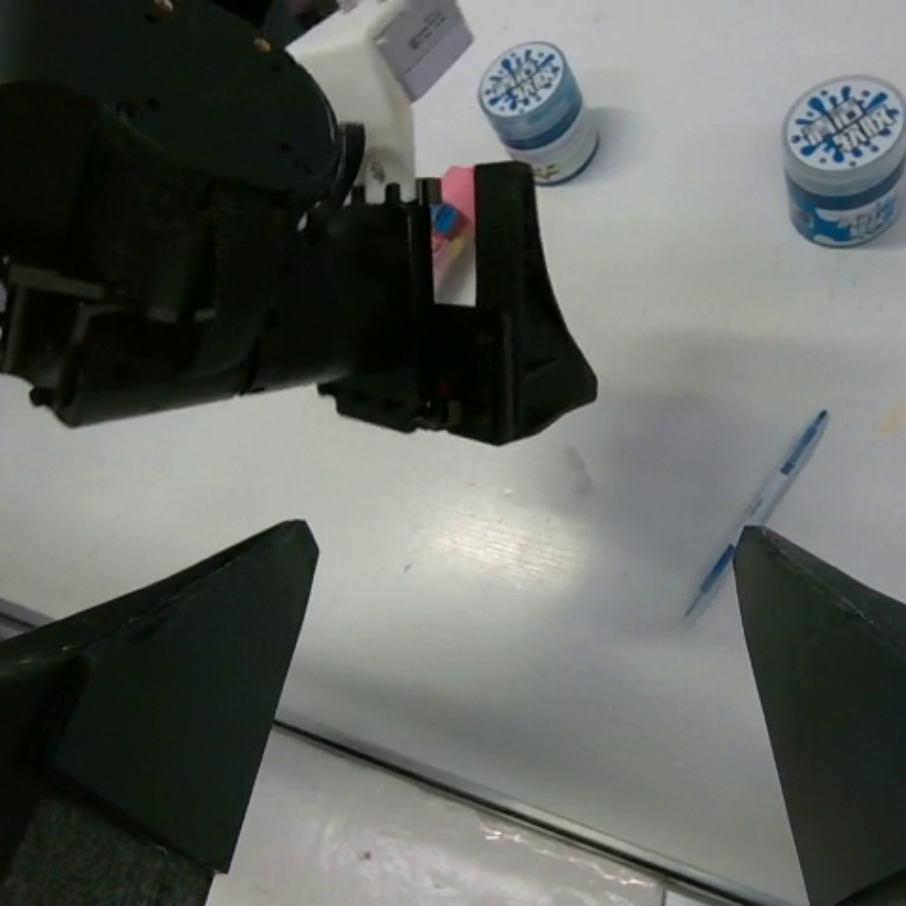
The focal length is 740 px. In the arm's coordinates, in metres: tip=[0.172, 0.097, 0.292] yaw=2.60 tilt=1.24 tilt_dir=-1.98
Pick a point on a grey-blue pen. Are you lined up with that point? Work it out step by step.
Grey-blue pen: pixel (782, 480)
Spot straight below the gripper: (737, 649)
Gap right in the image ≈ 0.032 m
Gap up in the image ≈ 0.090 m
Image right, in the arm's axes = (cos(yaw), sin(yaw)) = (cos(2.60), sin(2.60)) = (-0.857, 0.516)
Image up, in the arm's axes = (-sin(yaw), cos(yaw)) = (-0.516, -0.857)
Move = gap right · image right + gap up · image up = 0.032 · (-0.857, 0.516) + 0.090 · (-0.516, -0.857) = (-0.074, -0.061) m
Goal = tip + move = (0.172, 0.097) + (-0.074, -0.061) = (0.098, 0.036) m
Distance to move = √((-0.074)² + (-0.061)²) = 0.096 m
Lined up (within 0.02 m)? 0.096 ≥ 0.02, so no
